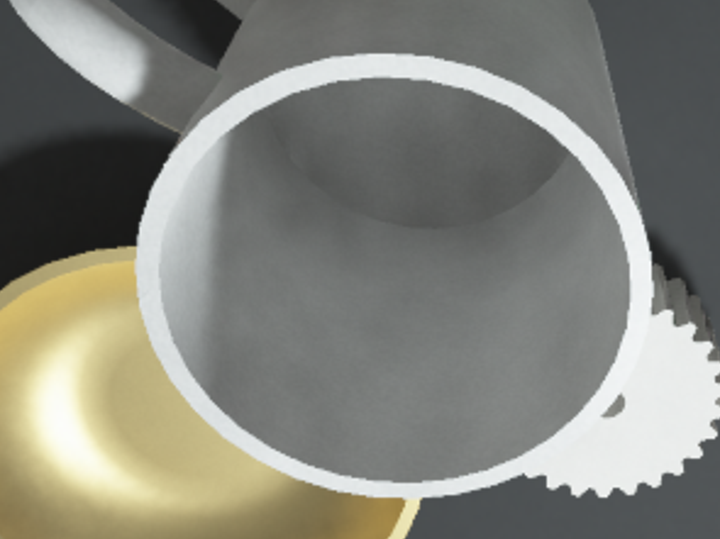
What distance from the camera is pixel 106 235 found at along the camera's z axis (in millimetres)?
272

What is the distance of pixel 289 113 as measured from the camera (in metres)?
0.25

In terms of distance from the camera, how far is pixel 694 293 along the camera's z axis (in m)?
0.27

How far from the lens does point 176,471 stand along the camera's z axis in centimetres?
29.6

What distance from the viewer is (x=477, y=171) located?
252mm

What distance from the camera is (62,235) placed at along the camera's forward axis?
273 mm
